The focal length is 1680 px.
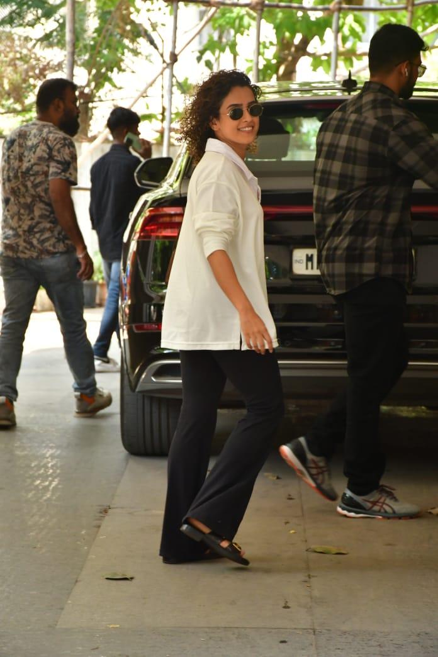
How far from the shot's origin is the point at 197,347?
19.1 ft

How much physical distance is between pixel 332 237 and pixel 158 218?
4.06 ft

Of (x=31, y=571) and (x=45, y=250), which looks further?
(x=45, y=250)

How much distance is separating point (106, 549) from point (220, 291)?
1294mm

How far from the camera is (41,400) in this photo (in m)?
12.0

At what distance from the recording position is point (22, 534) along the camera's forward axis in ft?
22.3

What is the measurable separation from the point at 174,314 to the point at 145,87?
18.9 m

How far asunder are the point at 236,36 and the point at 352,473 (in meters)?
20.6

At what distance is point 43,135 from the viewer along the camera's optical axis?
10250 millimetres

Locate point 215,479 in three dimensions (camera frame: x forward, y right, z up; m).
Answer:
(5.98, -0.01, -0.54)

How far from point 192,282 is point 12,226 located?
474 cm

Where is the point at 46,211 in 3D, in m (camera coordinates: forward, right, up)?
(10.37, -1.06, 0.72)

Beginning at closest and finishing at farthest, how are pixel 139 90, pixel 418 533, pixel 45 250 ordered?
pixel 418 533
pixel 45 250
pixel 139 90

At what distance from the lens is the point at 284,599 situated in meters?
5.57

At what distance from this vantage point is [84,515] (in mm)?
7277

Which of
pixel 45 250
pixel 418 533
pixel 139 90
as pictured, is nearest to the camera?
pixel 418 533

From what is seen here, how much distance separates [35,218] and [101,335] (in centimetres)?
393

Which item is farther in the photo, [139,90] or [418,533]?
[139,90]

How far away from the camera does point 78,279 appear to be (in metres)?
10.5

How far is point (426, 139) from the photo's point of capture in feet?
21.1

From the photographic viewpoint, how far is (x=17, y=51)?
30469 millimetres

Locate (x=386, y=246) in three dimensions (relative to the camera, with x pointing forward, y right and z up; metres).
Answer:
(6.70, 0.67, 0.33)

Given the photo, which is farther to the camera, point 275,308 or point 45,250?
point 45,250
